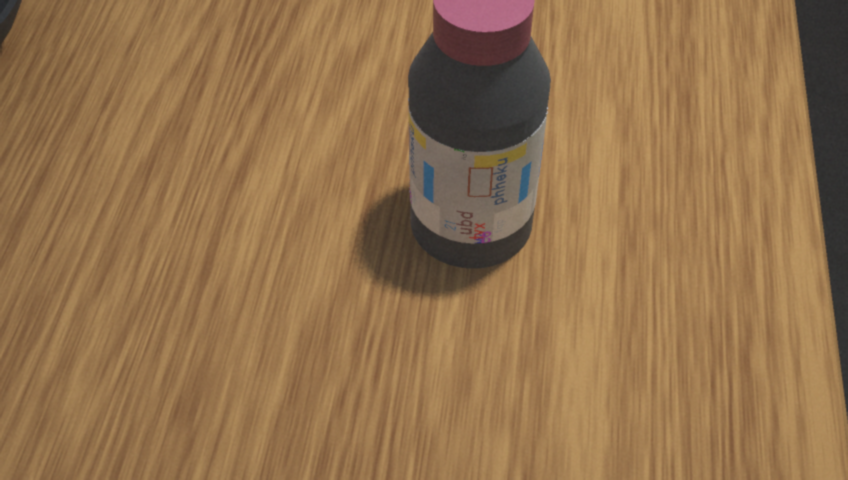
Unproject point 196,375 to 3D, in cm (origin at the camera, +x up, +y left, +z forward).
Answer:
(-4.5, 7.6, 34.9)

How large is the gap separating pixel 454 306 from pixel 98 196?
14.4cm

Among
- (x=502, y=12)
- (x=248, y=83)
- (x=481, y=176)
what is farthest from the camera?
(x=248, y=83)

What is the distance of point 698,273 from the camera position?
1.230 feet

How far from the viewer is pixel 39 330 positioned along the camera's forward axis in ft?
1.181

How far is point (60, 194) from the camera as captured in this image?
0.398 m

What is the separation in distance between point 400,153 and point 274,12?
10.3 cm

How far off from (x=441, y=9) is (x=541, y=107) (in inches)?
1.82

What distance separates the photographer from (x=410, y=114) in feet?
1.110

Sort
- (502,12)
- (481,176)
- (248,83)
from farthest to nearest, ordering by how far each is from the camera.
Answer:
(248,83)
(481,176)
(502,12)

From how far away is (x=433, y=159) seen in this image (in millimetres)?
338

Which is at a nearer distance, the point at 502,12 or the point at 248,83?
the point at 502,12

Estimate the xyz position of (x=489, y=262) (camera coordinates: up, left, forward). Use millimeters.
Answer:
(-8, -24, 375)

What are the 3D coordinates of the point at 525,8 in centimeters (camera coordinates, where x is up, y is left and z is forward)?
(6.8, -3.0, 30.6)

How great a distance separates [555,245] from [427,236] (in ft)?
0.158

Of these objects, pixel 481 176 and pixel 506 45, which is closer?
pixel 506 45

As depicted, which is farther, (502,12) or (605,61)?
(605,61)

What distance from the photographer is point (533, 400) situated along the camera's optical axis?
13.50 inches

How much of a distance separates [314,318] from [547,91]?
0.112 m

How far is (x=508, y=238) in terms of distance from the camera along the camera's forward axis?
368 mm

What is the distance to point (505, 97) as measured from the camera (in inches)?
12.46

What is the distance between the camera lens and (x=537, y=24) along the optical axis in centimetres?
45.9

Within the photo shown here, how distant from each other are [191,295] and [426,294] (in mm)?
83
